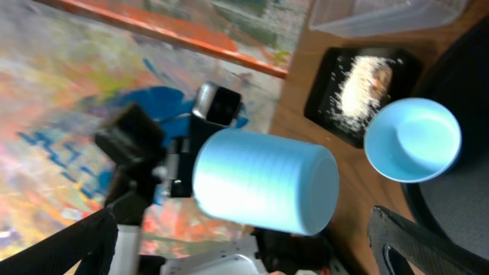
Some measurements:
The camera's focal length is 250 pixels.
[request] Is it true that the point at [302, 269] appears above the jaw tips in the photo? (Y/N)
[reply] N
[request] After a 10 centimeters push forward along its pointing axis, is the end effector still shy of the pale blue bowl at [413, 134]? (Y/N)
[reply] Y
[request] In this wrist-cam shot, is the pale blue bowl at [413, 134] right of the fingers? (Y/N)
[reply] Y
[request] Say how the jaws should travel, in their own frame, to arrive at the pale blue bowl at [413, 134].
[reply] right: 26.1 centimeters, down: 8.3 centimeters, forward: 27.4 centimeters
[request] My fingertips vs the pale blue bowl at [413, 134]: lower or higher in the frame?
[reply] lower
